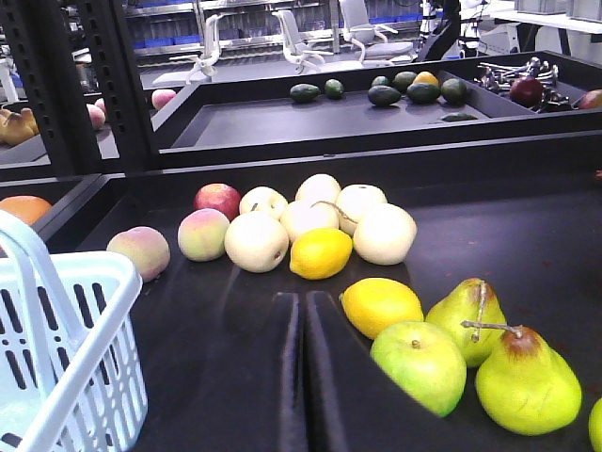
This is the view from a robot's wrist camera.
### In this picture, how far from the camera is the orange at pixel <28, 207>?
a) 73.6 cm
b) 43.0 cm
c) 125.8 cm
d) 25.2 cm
a)

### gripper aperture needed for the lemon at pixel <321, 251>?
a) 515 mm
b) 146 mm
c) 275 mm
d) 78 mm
d)

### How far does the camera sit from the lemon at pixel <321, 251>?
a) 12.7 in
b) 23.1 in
b)

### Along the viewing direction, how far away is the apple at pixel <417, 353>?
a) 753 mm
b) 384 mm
b)

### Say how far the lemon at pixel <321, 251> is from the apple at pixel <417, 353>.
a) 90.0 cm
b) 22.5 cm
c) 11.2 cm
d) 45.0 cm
b)

